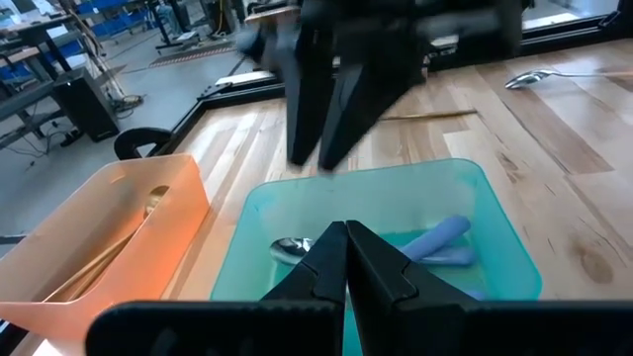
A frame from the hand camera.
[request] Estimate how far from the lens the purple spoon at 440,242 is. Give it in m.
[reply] Close to 0.253 m.
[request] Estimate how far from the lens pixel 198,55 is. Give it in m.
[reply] Close to 4.672 m.
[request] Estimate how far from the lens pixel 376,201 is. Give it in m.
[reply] Close to 0.275 m.
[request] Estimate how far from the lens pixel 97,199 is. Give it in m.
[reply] Close to 0.360 m.
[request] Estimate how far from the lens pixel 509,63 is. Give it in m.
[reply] Close to 0.501 m.
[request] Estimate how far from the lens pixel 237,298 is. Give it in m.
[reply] Close to 0.223 m.
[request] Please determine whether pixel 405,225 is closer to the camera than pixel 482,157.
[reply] Yes
